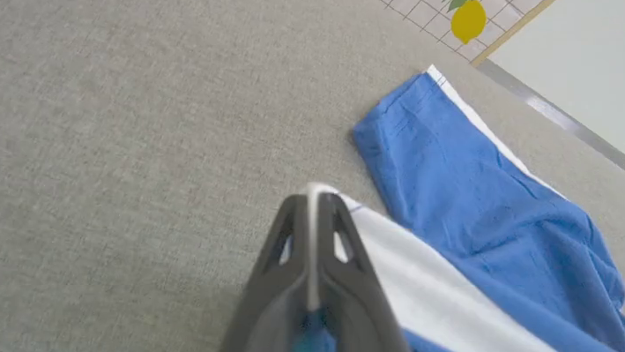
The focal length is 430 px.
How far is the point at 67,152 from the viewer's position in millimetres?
195

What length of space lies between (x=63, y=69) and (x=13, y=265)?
102 millimetres

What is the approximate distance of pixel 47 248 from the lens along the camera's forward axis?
173 mm

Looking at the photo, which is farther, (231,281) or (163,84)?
(163,84)

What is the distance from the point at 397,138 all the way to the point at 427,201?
2.03 inches

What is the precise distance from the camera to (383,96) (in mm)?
339

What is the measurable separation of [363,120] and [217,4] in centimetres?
12.8

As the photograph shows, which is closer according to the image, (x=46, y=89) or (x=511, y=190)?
(x=46, y=89)

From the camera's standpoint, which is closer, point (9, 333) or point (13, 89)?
point (9, 333)

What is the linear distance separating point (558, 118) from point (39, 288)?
1470 mm

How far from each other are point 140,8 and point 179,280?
168mm

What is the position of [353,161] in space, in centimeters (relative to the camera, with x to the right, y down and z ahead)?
(2.6, -1.0, 28.7)

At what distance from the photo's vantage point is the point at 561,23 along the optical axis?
1.109m

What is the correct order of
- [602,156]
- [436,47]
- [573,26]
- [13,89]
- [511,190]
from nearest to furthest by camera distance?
[13,89] → [511,190] → [436,47] → [602,156] → [573,26]

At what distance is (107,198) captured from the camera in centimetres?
19.5

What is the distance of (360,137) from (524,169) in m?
0.164

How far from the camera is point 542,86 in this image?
1267 mm

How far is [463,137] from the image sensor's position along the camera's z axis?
0.359 metres

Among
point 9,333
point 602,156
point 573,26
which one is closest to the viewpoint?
point 9,333

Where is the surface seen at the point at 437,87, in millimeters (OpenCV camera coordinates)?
(108, -77, 382)

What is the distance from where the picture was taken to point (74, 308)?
17.0cm

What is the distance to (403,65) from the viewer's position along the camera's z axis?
15.07 inches

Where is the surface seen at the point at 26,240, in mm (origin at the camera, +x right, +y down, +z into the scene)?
(-117, 26, 171)
